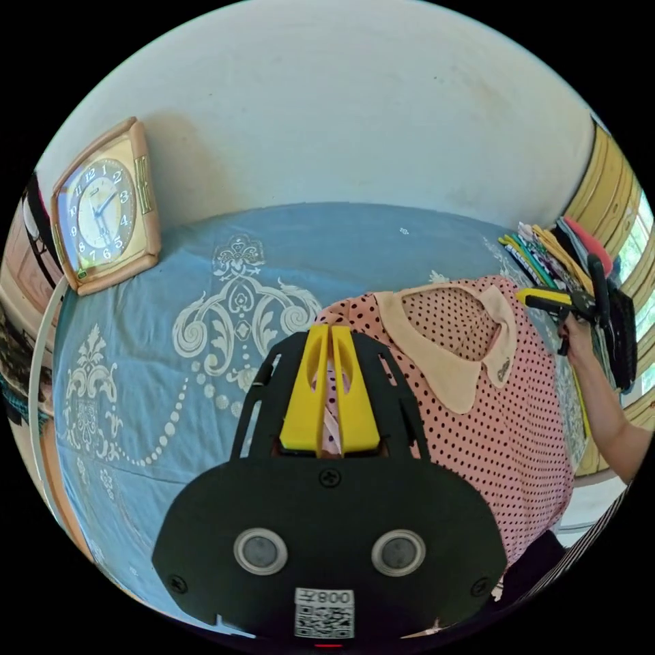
Prompt: From where the camera sits, does the point at (358, 191) lie nearer than the point at (215, 176)?
Response: Nope

Prompt: How much more distant from the viewpoint is the point at (406, 217) than the point at (329, 269)? Give it in centimeters. Digits only.
Response: 10.8

Prompt: What's the distance to the point at (379, 283) from the camera position? Give it in centimeters. Digits only.
Response: 31.1

Prompt: Estimate depth: the point at (228, 438). Give it in centimeters. Digits only.
Response: 19.0

Prompt: The point at (196, 447) — depth? Give it in centimeters. Digits only.
Response: 17.7

